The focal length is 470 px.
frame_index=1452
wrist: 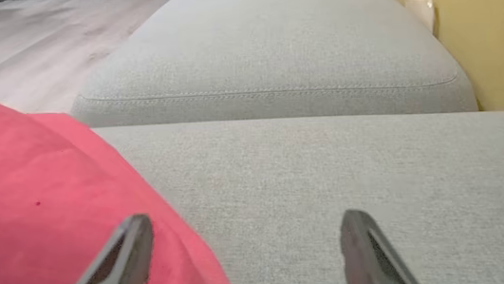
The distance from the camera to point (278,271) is 224 millimetres.
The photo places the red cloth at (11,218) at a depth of 122 millimetres.
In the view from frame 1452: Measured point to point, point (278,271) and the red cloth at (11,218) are 135 millimetres apart.
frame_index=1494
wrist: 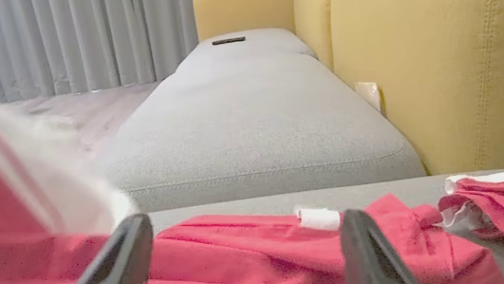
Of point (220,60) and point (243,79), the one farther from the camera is point (220,60).
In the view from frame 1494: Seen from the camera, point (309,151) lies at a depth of 705 millimetres.
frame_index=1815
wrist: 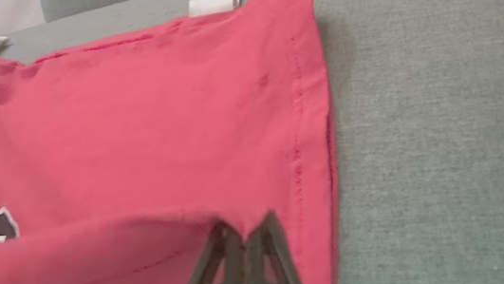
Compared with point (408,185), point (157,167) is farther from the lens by 39 millimetres.
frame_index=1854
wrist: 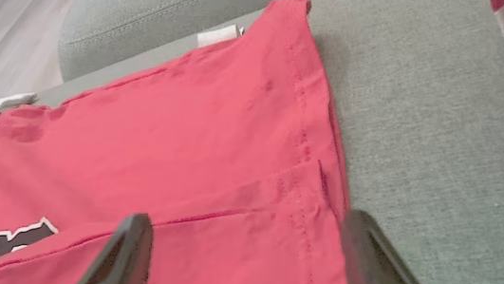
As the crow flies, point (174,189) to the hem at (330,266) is 91 millimetres.
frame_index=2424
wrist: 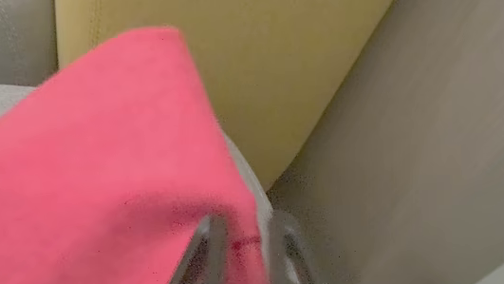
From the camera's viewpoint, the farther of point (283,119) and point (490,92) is point (283,119).
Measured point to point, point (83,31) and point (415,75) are 318 millimetres apart.
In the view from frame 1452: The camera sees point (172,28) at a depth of 808 millimetres.
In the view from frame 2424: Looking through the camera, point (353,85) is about 541 millimetres away.
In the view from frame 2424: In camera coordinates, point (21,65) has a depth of 475 millimetres.
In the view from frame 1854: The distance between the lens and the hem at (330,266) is 156 millimetres.
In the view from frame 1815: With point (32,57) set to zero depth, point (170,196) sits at -128 millimetres.
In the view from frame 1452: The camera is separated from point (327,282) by 217 millimetres.
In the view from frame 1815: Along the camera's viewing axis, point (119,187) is 210 millimetres out.
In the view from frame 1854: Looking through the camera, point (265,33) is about 264 millimetres away.
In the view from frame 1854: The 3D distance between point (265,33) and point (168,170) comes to 94 millimetres.
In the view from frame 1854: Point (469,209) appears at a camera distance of 161 millimetres.
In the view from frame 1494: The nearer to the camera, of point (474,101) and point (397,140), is point (474,101).
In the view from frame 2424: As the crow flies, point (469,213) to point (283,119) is 216 millimetres.
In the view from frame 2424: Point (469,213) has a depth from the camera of 450 millimetres.
